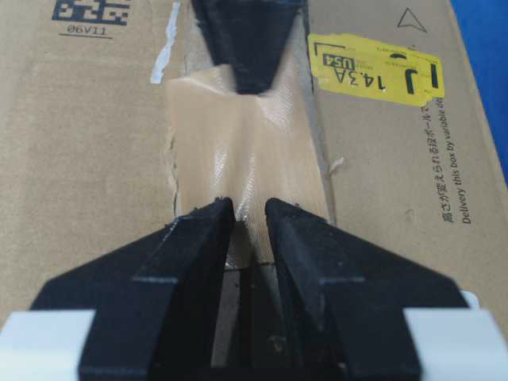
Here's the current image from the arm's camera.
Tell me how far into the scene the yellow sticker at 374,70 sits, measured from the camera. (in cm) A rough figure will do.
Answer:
Estimated at 22 centimetres.
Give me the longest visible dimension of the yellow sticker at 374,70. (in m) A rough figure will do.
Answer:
Somewhere around 0.06 metres.
